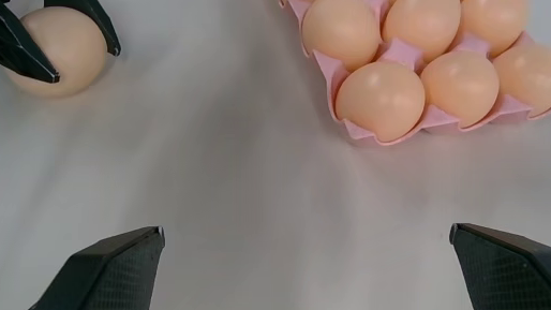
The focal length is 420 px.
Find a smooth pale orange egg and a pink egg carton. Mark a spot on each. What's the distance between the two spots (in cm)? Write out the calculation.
Smooth pale orange egg: at (425, 15), depth ≈ 23.0 cm
Pink egg carton: at (507, 109), depth ≈ 21.7 cm
Gap in the image plane ≈ 6.7 cm
Depth gap = 23.0 - 21.7 = 1.3 cm
Straight-line distance = sqrt(gap in the image plane^2 + depth gap^2) = sqrt(6.7^2 + 1.3^2) = 6.8 cm
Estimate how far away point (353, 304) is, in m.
0.19
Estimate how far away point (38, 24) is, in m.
0.20
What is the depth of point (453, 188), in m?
0.23
